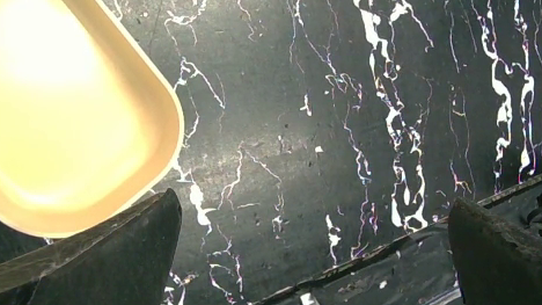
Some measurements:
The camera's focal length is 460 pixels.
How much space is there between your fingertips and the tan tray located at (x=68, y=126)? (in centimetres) Approximately 17.4 centimetres
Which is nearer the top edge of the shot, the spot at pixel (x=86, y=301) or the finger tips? The finger tips
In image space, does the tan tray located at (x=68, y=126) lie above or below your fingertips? Above
